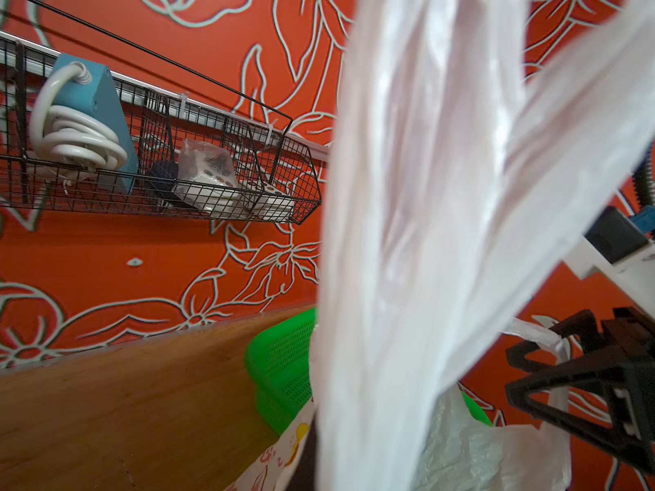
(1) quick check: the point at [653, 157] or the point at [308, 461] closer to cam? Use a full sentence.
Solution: Out of the point at [653, 157] and the point at [308, 461], closest to the camera is the point at [308, 461].
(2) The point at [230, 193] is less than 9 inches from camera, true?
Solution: no
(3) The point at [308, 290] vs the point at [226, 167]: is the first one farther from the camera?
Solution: yes
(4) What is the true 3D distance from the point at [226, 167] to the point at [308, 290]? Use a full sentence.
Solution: The direct distance between the point at [226, 167] and the point at [308, 290] works out to 18.7 inches.
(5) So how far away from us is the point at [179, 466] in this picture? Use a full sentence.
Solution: The distance between the camera and the point at [179, 466] comes out to 14.2 inches.
